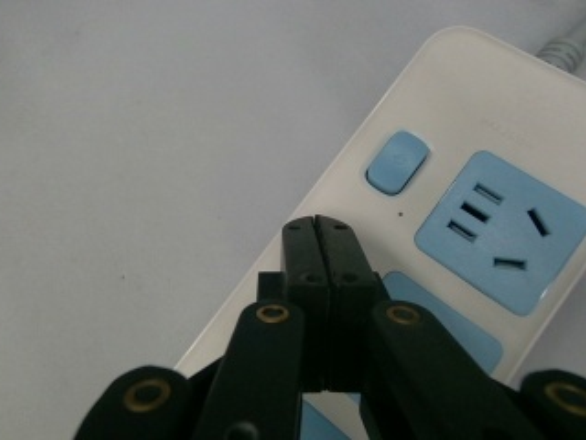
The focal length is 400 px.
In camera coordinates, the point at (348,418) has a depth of 4.0 in.
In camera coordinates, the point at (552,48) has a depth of 5.0 in.
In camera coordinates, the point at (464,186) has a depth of 4.4 in.
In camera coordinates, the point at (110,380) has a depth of 5.5 in.
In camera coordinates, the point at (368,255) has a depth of 4.3 in.
